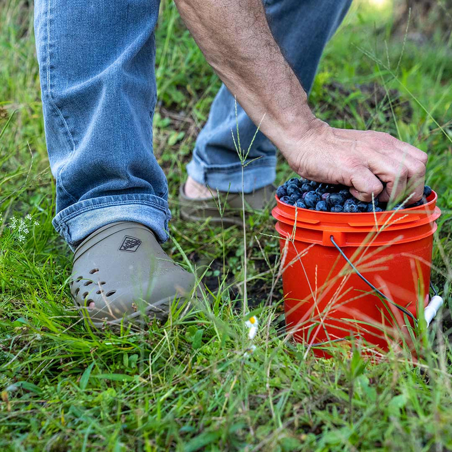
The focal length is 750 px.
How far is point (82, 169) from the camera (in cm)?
83.7
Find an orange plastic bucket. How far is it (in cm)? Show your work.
Location: (339, 286)
Endpoints: (284, 295), (432, 244)
Size in pixels = √((432 - 284)² + (295 - 244)²) = 157 px
Real size ≈ 17.0 cm
Distance = focal length × real size / size in pixels = 750 × 17.0 / 157 = 81.2 cm
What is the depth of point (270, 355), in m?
0.708
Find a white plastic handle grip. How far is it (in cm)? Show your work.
Location: (432, 308)
Endpoints: (427, 325), (439, 296)
Size in pixels = √((439 - 427)² + (325 - 296)²) = 31 px
Real size ≈ 3.5 cm
Distance = focal length × real size / size in pixels = 750 × 3.5 / 31 = 84.7 cm
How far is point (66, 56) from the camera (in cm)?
83.0
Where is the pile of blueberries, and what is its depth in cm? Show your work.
Location: (332, 197)
Endpoints: (276, 192), (424, 203)
Size in pixels = √((424 - 276)² + (203 - 192)²) = 148 px
Real size ≈ 16.6 cm
Distance = focal length × real size / size in pixels = 750 × 16.6 / 148 = 84.1 cm
